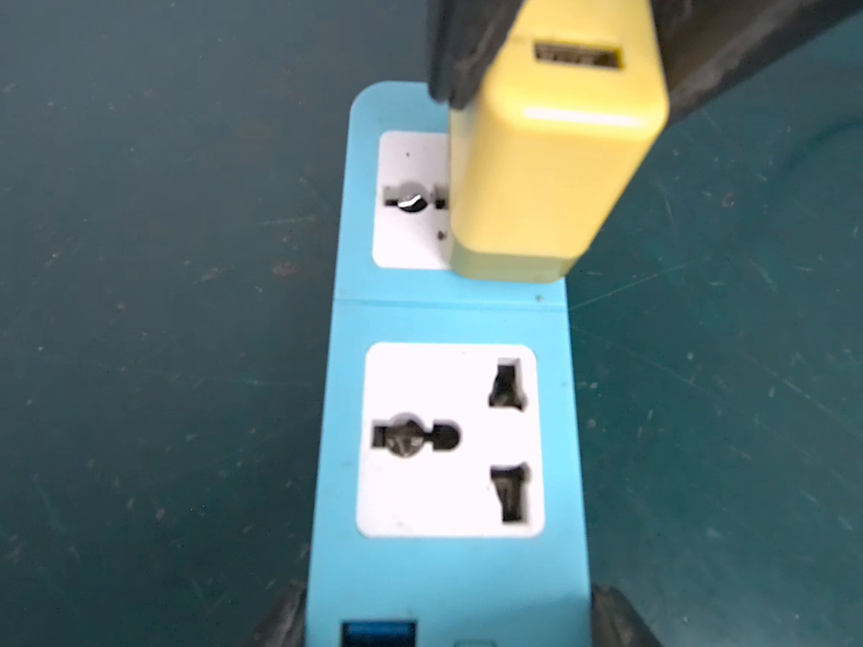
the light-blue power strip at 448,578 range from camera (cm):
8.3
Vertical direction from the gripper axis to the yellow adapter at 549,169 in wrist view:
up
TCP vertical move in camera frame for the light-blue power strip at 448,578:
up
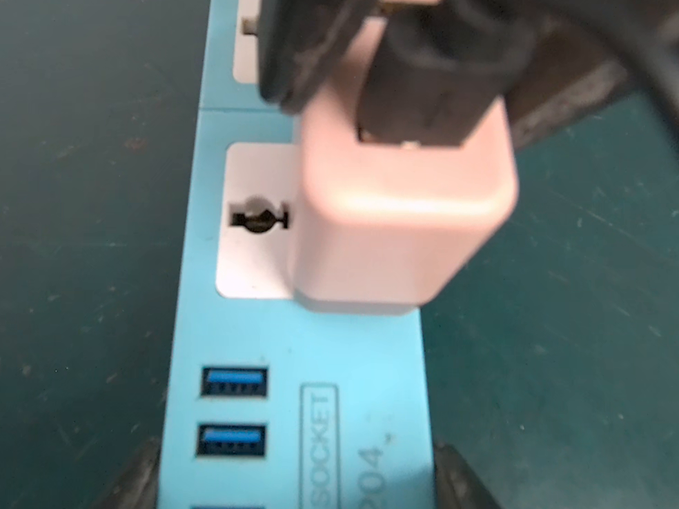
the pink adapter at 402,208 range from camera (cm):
6.1
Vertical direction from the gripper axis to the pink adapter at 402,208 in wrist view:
up
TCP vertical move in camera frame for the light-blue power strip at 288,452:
up
